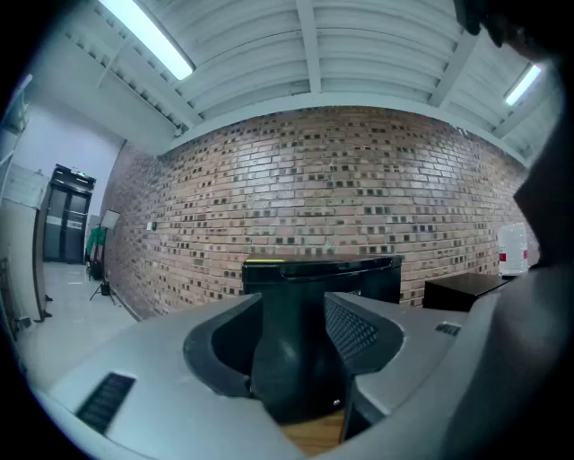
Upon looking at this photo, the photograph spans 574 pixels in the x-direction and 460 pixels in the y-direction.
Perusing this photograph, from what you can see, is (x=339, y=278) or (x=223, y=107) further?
(x=223, y=107)

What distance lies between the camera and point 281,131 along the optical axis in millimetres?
1008

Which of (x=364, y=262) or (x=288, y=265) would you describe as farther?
(x=364, y=262)

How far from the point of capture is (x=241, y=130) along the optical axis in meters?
1.10

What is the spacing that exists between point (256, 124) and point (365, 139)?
0.96 metres

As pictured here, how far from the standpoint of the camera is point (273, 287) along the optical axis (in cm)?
22.2

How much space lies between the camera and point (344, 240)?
2.577 ft

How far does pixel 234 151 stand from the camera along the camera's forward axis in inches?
42.10

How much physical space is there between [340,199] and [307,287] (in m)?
0.72

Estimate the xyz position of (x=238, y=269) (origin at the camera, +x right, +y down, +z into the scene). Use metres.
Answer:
(-0.367, 0.313, 0.886)

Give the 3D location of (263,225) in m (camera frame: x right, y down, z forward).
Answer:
(-0.184, 0.004, 0.901)

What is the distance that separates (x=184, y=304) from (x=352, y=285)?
1.41m

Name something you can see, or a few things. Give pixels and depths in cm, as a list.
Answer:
- fridge (322,275): 24.3 cm

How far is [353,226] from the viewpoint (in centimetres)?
78.7

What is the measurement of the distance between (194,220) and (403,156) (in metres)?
1.77

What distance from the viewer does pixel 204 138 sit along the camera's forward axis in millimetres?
1213

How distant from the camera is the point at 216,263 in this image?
927 millimetres

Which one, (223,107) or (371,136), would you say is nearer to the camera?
(371,136)
